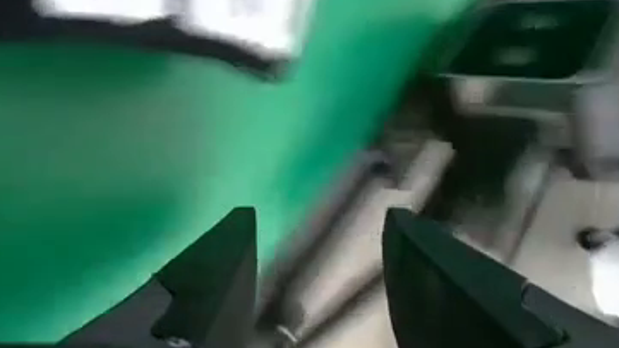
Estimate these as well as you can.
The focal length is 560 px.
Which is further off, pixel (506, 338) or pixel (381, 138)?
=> Pixel (381, 138)
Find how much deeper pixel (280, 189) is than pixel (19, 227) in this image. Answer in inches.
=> 1.8 inches
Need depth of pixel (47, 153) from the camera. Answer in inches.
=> 3.7 inches
